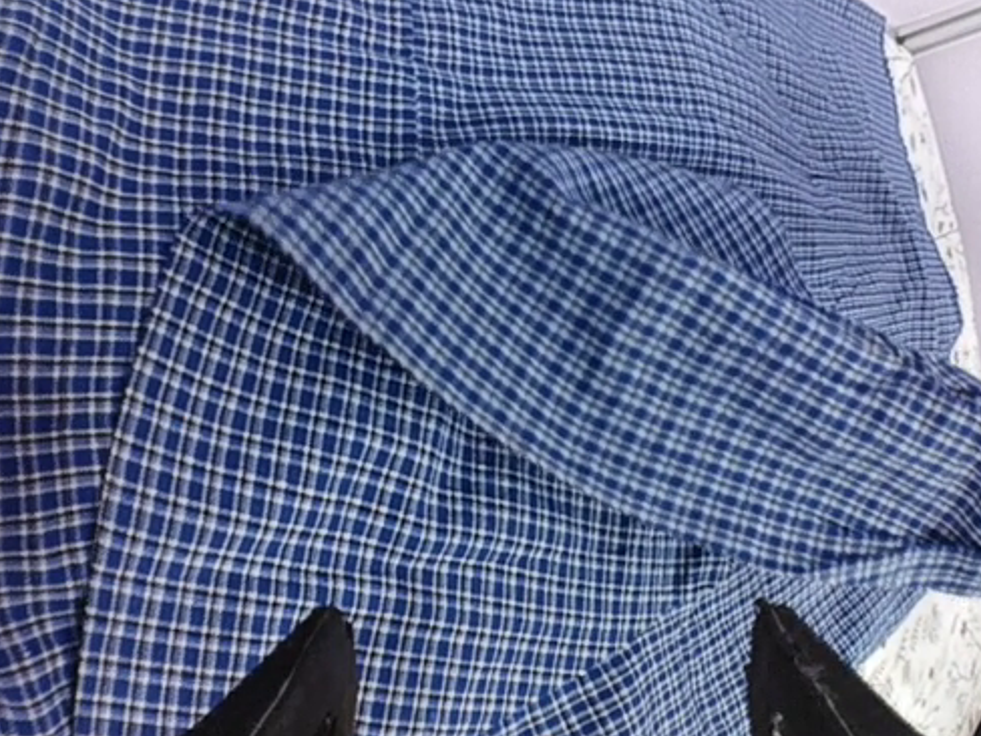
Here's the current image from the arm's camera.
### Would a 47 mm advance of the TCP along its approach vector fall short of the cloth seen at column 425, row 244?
Yes.

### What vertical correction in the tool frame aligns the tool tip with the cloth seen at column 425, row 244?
Up by 28 mm.

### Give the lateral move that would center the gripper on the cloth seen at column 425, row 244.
Left by 31 mm.

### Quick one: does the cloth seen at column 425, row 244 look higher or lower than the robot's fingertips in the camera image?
Higher.

